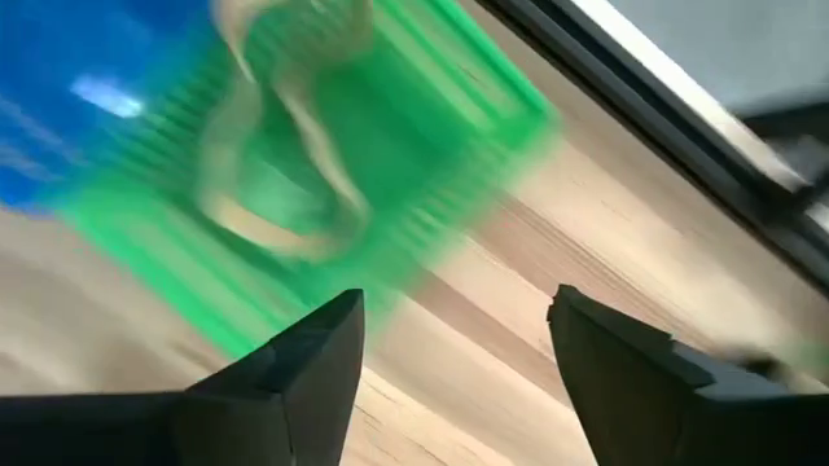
Q: in gripper frame, up/down to the green basket at column 389, row 154?
A: Up: 0.020 metres
Q: For alignment with the green basket at column 389, row 154, would you move the gripper left or right?
A: Left
Q: How much more must the gripper move forward for its fingers to be level with the green basket at column 389, row 154?
A: 0.115 metres
